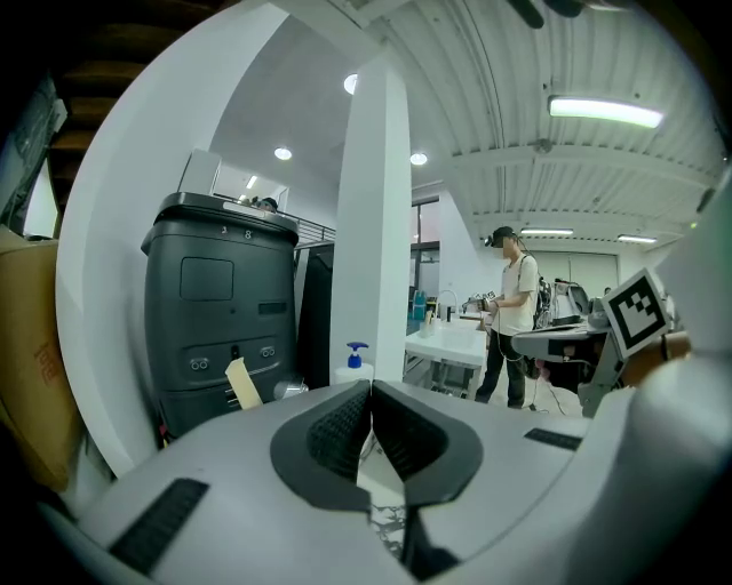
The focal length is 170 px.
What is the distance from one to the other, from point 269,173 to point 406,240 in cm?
582.5

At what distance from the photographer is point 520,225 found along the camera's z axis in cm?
294.8

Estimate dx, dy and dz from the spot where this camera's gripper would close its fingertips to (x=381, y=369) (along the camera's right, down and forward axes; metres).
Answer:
(0.033, 0.207, 0.455)

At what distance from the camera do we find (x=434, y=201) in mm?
5445

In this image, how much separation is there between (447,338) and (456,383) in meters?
0.784

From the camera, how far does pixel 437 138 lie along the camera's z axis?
1.373 metres

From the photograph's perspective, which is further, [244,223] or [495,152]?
[495,152]

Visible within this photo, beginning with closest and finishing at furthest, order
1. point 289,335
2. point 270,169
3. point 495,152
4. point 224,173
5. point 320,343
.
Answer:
point 289,335
point 320,343
point 495,152
point 224,173
point 270,169

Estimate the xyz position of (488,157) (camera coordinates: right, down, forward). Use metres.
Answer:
(1.462, -1.683, 1.531)

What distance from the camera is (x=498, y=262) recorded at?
4098mm

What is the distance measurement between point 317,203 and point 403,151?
228.21 inches

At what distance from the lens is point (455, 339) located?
3.489ft

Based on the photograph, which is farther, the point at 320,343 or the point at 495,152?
the point at 495,152

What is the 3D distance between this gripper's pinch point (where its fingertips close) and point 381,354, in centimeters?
47.1

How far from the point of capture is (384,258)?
542mm

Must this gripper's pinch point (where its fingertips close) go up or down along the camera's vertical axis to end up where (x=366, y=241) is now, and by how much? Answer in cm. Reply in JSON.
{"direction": "up", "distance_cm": 23.1}

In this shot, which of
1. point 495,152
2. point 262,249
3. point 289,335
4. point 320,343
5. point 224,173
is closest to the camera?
point 262,249

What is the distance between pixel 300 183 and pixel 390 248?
6.091 metres

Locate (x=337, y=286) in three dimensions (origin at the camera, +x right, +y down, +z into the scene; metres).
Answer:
(-0.122, -0.031, 0.663)

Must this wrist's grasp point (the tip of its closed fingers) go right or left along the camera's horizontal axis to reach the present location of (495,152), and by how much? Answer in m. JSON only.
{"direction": "right", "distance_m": 1.530}

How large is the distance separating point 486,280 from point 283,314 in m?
5.135

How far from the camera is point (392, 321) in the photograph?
603 millimetres

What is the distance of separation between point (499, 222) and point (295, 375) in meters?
4.409

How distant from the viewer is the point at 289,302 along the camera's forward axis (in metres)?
0.659

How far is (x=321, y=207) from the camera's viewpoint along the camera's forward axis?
5596 millimetres

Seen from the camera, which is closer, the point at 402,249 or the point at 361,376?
the point at 361,376

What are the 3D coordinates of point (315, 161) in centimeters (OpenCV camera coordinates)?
(-159.8, -391.7, 424.8)
